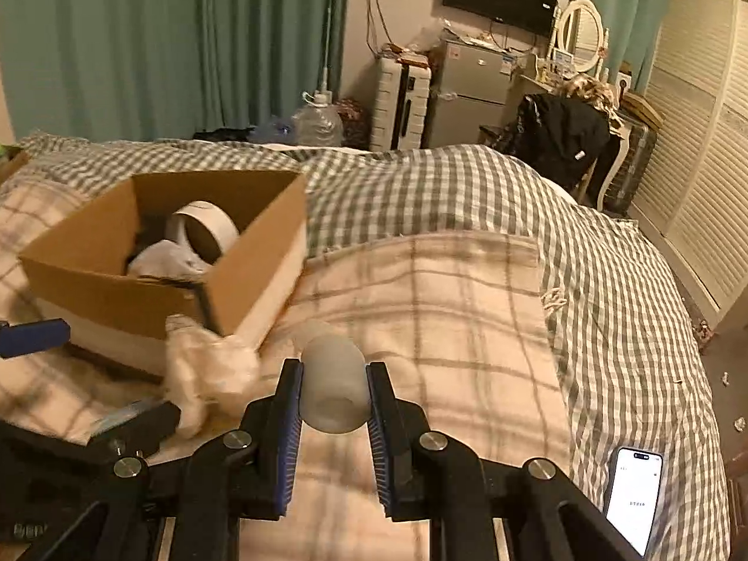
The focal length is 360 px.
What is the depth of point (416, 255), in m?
0.337
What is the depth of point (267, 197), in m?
0.348
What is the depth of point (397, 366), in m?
0.232
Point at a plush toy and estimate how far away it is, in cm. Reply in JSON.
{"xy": [208, 369], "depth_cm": 17.8}
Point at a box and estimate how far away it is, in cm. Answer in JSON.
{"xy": [193, 259], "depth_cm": 31.0}
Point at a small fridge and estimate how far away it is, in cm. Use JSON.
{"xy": [469, 94], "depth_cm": 167.6}
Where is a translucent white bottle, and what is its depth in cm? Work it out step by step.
Location: (334, 388)
Endpoints: (302, 380), (367, 381)
Apparent size = √((367 - 302)² + (381 - 380)²) = 65 px
Real size ≈ 2.0 cm
Depth = focal length · real size / apparent size = 360 · 2.0 / 65 = 11.1 cm
